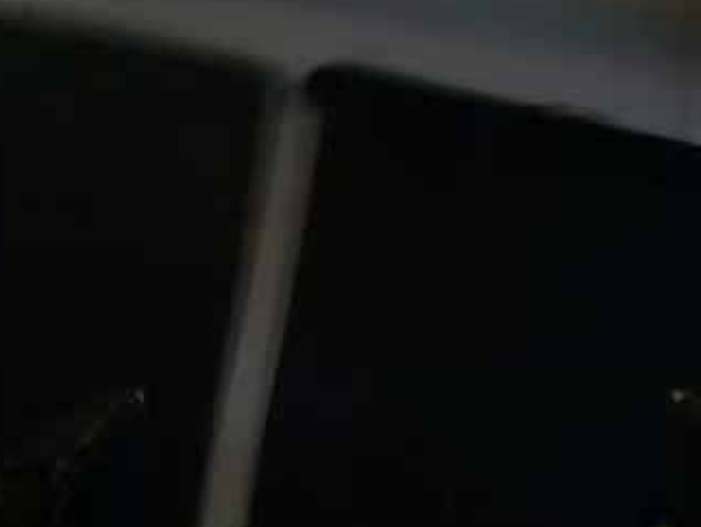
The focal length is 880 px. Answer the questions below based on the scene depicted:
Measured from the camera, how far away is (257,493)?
63.9 cm

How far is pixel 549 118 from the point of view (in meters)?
0.81

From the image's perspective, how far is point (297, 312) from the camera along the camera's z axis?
692mm

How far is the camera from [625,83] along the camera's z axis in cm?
83.1

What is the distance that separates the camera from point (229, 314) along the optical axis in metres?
0.68

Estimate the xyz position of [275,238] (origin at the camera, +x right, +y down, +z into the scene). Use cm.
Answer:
(-6.0, -1.9, 70.9)

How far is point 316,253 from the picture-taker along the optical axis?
71.3 centimetres

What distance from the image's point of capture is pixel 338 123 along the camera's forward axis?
2.502 feet

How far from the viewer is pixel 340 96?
2.538ft

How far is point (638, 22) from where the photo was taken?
853 mm

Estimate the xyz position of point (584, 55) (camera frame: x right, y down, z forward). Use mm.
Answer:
(221, -195, 834)
